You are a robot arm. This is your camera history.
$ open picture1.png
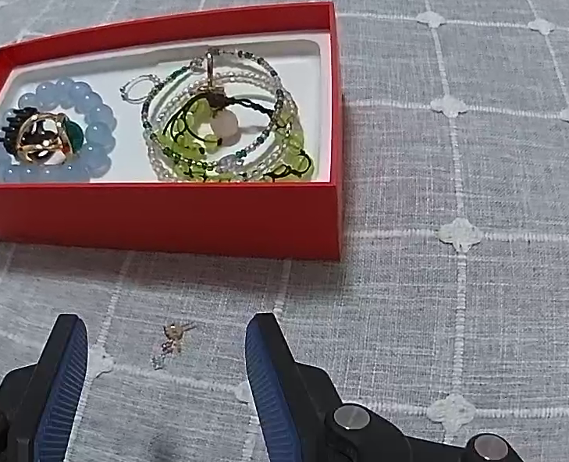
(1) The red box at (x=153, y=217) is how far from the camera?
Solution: 179 millimetres
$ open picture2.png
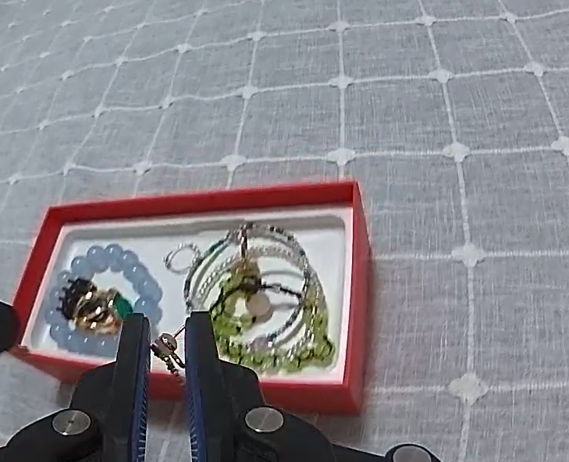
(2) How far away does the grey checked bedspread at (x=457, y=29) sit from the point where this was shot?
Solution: 337 millimetres
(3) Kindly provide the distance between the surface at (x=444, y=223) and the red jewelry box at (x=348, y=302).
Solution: 89 millimetres
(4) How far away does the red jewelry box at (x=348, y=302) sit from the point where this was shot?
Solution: 200 millimetres
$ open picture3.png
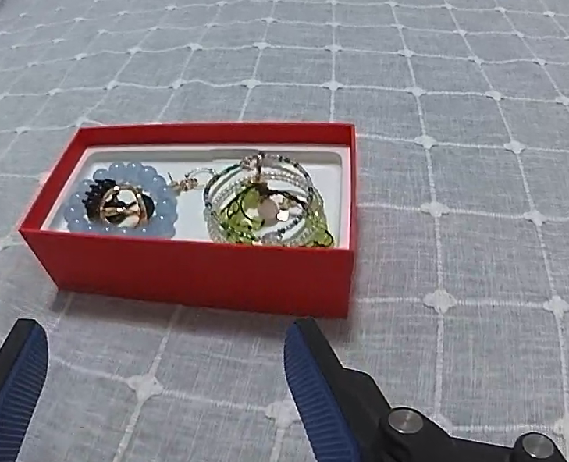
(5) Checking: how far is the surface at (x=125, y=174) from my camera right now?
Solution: 281 millimetres
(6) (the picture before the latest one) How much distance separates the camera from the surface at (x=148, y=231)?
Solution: 252 millimetres
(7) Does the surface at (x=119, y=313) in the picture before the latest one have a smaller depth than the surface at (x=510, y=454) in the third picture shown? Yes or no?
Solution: No
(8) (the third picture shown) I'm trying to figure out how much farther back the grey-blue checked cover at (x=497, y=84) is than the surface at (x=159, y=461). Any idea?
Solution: 192 millimetres
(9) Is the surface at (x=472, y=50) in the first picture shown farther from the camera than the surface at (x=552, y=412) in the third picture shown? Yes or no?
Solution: Yes
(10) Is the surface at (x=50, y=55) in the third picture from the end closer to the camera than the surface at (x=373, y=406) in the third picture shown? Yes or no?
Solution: No
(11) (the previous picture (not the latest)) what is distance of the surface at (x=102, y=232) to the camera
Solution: 258 millimetres
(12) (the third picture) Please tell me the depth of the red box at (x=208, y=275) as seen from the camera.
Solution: 240 millimetres
